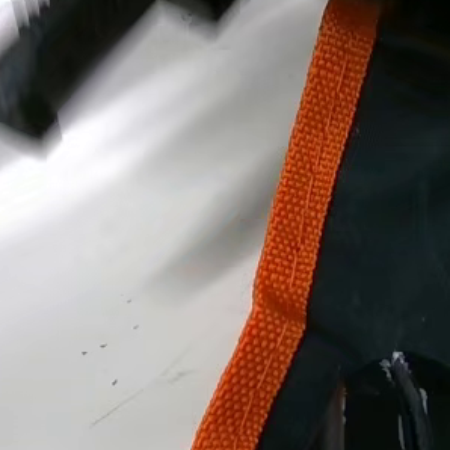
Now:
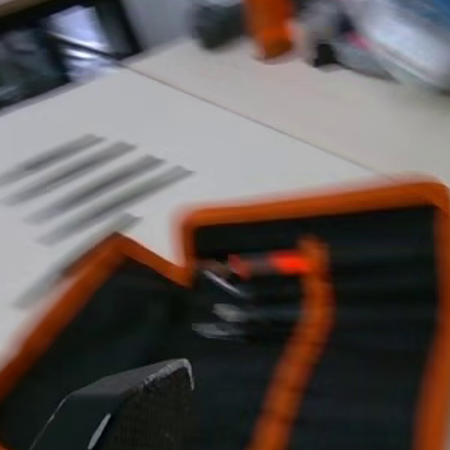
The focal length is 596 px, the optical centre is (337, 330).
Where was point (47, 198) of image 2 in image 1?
out of view
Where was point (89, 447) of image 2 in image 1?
on the gripper
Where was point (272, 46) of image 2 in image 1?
out of view
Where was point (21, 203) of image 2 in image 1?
out of view
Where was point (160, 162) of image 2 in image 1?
out of view
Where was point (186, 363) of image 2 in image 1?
on the gripper
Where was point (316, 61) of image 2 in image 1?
out of view
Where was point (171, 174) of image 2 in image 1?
out of view
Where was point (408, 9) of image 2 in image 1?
out of view
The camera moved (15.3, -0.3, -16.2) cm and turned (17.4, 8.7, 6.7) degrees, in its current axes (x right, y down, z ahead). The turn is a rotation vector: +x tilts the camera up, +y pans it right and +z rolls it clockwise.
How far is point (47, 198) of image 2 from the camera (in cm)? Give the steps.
In image 1: out of view, so can't triangulate
Depth ≈ 47.7 cm
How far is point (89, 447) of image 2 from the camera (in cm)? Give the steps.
In image 1: it moves with the camera, so can't triangulate
Depth ≈ 6.5 cm
